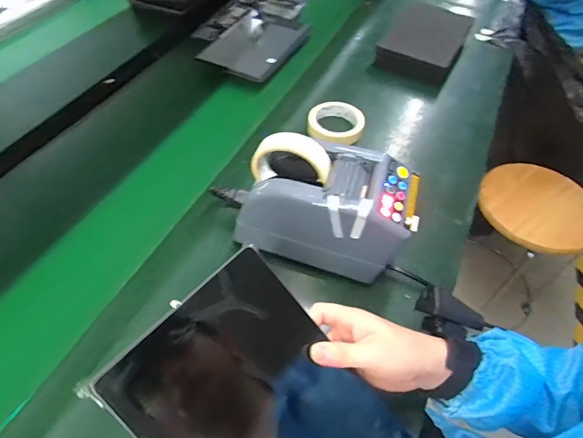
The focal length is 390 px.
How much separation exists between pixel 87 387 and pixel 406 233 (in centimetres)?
33.0

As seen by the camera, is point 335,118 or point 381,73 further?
point 381,73

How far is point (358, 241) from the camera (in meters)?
0.455

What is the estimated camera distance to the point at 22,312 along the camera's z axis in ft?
1.775

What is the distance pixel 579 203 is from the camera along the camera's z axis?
1.035m

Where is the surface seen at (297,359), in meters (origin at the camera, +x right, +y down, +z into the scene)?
(0.011, 0.235, 0.650)

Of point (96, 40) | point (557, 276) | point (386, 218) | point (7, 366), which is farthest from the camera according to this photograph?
point (557, 276)

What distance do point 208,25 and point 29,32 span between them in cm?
40.6

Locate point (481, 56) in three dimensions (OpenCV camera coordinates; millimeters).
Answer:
(427, -365, 872)

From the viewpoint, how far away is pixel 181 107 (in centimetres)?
84.1

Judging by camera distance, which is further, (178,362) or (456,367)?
(178,362)

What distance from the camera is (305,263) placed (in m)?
0.521

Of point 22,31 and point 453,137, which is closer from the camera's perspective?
point 453,137

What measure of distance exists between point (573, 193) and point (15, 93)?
145.7 centimetres

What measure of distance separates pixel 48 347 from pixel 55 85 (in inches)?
27.87

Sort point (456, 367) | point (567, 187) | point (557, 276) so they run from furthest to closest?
point (557, 276)
point (567, 187)
point (456, 367)

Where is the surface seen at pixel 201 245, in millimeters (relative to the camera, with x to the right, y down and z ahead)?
(-128, 38, 550)

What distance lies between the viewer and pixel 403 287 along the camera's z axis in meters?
0.528

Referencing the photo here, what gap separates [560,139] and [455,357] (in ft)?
2.981

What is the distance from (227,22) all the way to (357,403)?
821mm

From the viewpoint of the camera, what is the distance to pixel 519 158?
1112 mm

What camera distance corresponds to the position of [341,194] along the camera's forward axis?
1.456 feet

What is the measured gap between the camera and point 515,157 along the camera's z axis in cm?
111.4
